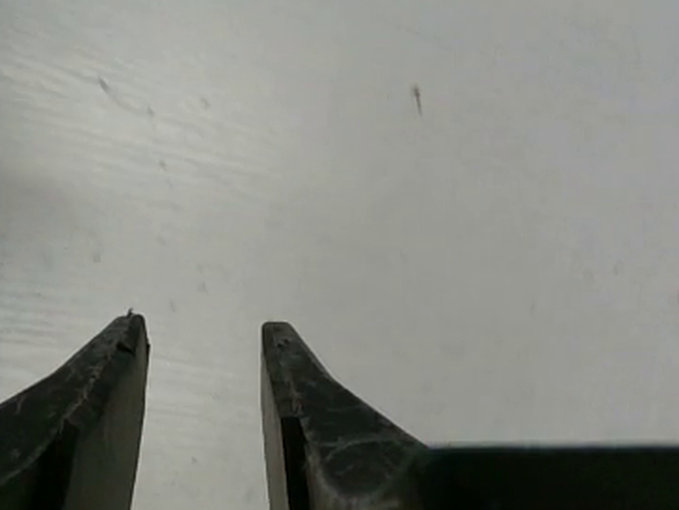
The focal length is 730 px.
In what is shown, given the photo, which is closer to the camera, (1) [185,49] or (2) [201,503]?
(1) [185,49]

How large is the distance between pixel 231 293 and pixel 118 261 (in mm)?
47

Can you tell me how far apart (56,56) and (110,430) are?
164 millimetres

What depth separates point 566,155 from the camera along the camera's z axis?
0.346 meters

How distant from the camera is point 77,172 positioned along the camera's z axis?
0.780ft

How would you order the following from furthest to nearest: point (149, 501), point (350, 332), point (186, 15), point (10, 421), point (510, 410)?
1. point (510, 410)
2. point (350, 332)
3. point (149, 501)
4. point (186, 15)
5. point (10, 421)

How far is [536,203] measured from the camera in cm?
34.5

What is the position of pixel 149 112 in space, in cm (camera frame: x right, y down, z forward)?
(-6.5, -4.9, 24.5)

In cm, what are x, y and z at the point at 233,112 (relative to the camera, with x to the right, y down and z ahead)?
(-3.8, -5.1, 26.1)

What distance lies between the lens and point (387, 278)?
31.5cm

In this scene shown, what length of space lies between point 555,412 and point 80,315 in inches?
9.93

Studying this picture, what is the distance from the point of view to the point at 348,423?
0.093 m

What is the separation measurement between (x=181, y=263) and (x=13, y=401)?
172 mm

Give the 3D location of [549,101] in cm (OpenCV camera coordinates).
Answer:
(9.0, -6.7, 33.3)

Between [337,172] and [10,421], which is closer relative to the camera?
[10,421]

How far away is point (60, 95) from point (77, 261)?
5.7cm

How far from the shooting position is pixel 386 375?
0.329 metres

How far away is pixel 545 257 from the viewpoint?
1.175 ft

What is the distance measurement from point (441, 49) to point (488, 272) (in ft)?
0.339

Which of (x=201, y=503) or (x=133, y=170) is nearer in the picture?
(x=133, y=170)

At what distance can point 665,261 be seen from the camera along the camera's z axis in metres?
0.401

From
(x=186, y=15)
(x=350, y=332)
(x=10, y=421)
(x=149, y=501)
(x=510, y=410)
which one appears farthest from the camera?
(x=510, y=410)

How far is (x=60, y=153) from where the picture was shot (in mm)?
233
